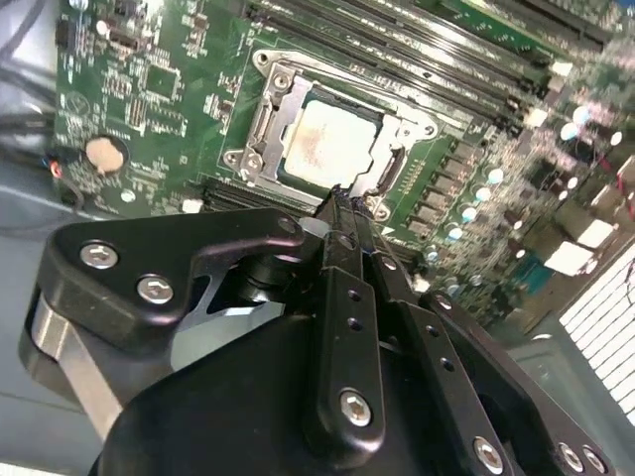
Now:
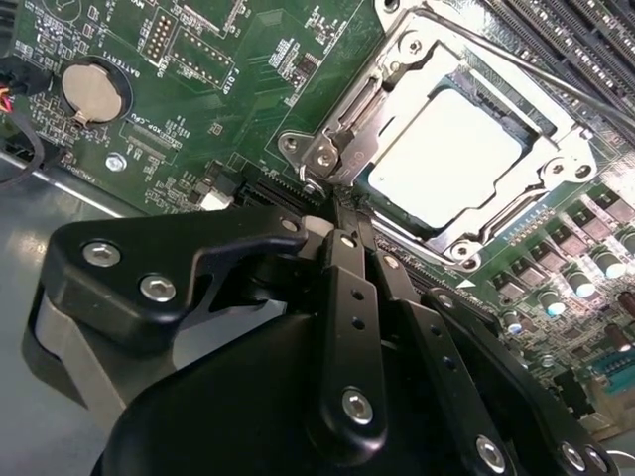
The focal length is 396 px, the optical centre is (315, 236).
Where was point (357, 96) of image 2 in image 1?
[260, 118]
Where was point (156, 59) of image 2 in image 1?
[137, 125]
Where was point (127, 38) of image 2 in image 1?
[118, 117]
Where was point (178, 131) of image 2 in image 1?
[161, 166]
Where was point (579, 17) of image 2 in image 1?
[377, 39]
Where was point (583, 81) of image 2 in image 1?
[399, 74]
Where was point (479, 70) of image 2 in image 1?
[329, 85]
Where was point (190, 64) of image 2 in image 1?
[158, 124]
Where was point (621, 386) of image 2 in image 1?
[536, 287]
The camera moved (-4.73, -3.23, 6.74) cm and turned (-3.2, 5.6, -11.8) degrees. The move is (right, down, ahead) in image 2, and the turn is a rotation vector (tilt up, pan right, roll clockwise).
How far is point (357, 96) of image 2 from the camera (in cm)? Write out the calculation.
In image 1: (260, 118)
Lens distortion: small
Without the rotation = (260, 118) rotated by (3.2, -5.6, 11.8) degrees = (247, 78)
Disparity in x = 247 − 357 = -110 px
Pixels from centre = 247 − 315 = -68 px
Depth = (focal length × move right − pixels from centre × move ahead) ÷ disparity = (396 × (-4.73) − (-68) × 6.74) ÷ (-110) = (-1873.08 − (-458.32)) ÷ (-110) = -1414.76 ÷ (-110) = 12.9 cm
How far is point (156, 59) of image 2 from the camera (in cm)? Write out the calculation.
In image 1: (137, 125)
Lens distortion: small
Without the rotation = (137, 125) rotated by (3.2, -5.6, 11.8) degrees = (115, 54)
Disparity in x = 115 − 156 = -41 px
Pixels from centre = 115 − 315 = -200 px
Depth = (focal length × move right − pixels from centre × move ahead) ÷ disparity = (396 × (-4.73) − (-200) × 6.74) ÷ (-41) = (-1873.08 − (-1348)) ÷ (-41) = -525.08 ÷ (-41) = 12.8 cm
